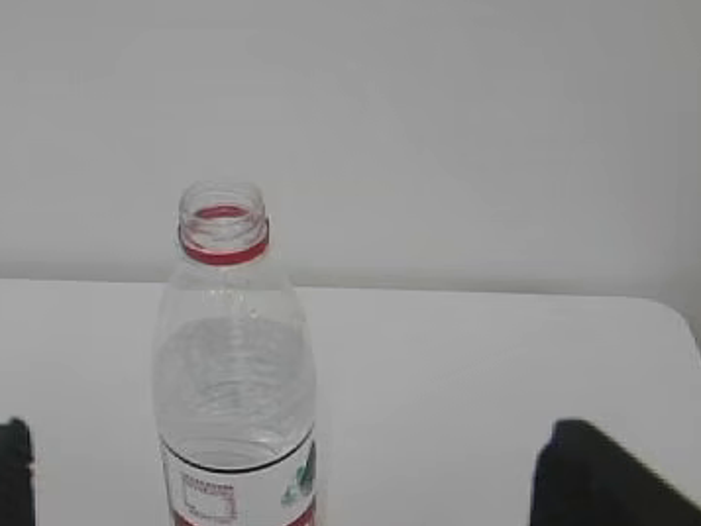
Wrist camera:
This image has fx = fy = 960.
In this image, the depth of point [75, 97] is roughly 57.4 centimeters.
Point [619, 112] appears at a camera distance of 57.1 centimeters.
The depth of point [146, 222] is 62.9 centimeters.
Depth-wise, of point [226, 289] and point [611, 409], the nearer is point [226, 289].
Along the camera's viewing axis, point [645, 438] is 54.3 centimeters out.
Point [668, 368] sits 59.0 centimeters from the camera.
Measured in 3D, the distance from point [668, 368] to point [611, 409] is 5.4 centimeters.
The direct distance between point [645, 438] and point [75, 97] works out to 38.3 centimeters.
